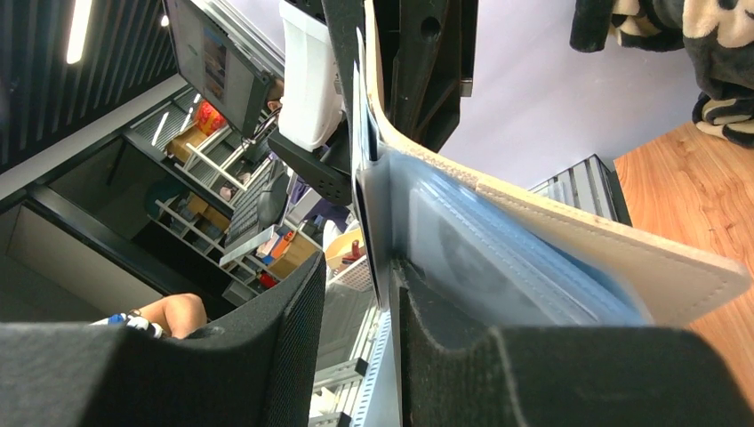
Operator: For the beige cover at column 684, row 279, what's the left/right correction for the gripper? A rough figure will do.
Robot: For the beige cover: 7 centimetres right.
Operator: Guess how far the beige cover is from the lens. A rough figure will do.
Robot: 8 centimetres.
